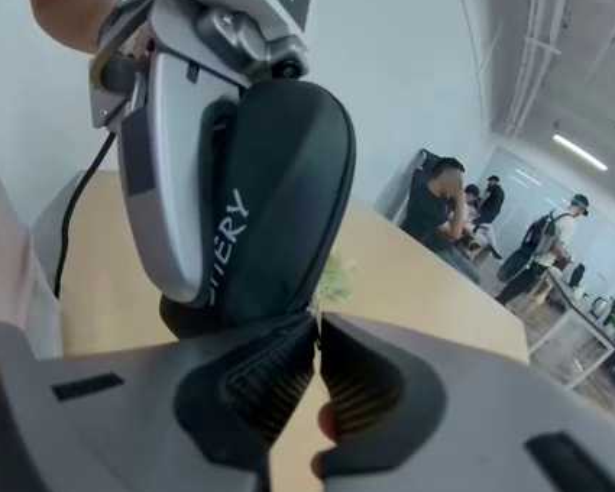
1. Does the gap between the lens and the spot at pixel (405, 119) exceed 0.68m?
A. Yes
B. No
A. Yes
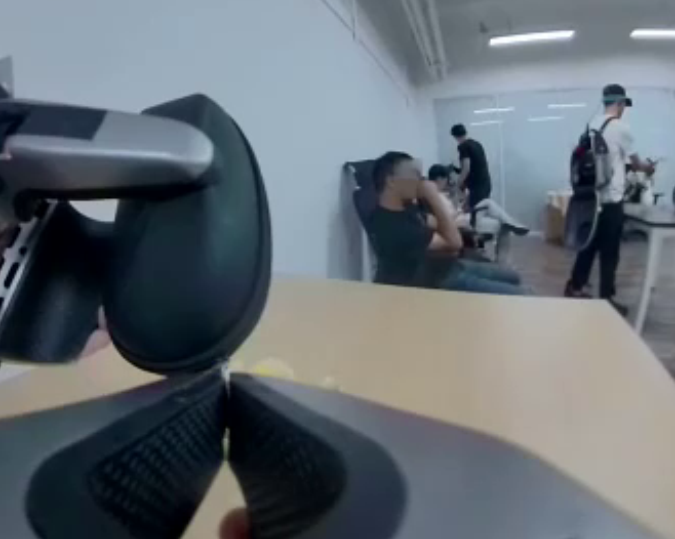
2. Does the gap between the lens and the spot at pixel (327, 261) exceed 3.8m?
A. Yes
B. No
B. No
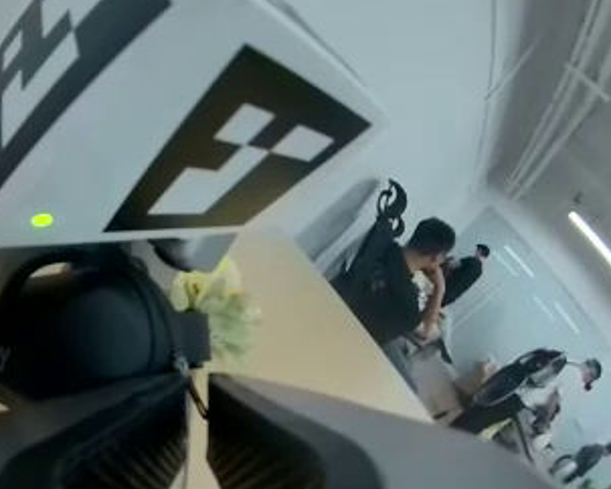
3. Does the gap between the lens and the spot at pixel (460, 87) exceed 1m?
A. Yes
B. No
A. Yes
